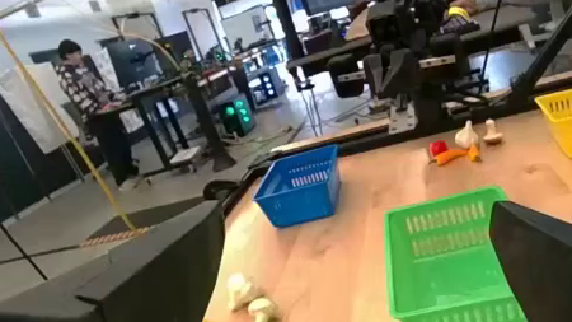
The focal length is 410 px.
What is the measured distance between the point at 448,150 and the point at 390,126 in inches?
6.97

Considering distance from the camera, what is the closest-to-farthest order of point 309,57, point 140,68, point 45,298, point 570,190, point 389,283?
point 45,298 < point 389,283 < point 570,190 < point 309,57 < point 140,68

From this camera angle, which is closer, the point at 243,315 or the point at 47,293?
the point at 47,293

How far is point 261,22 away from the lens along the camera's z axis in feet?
15.545

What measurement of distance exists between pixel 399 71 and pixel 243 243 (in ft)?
1.046

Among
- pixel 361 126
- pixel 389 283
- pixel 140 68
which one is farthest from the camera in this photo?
pixel 140 68

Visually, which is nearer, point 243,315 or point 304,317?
point 304,317

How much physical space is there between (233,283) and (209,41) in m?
4.656

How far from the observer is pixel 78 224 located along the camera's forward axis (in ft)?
13.762

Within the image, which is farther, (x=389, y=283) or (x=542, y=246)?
(x=389, y=283)

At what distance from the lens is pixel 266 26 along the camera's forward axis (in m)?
4.754

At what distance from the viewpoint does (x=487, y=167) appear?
0.534 metres

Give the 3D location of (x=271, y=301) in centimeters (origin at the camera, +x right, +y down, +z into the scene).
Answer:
(-1.3, 13.7, 40.9)

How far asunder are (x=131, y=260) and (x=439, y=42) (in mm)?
545

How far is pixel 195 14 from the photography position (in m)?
4.753

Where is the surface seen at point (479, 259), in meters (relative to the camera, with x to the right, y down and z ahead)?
(0.183, 0.092, 0.373)

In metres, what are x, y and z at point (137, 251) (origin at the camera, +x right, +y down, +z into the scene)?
(-0.027, 0.017, 0.079)

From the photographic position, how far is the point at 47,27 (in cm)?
470.6

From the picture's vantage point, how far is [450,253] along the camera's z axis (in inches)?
15.46

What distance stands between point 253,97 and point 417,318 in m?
4.797

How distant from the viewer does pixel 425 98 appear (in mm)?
707

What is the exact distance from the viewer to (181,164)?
4.479 meters

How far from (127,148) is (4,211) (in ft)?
4.639
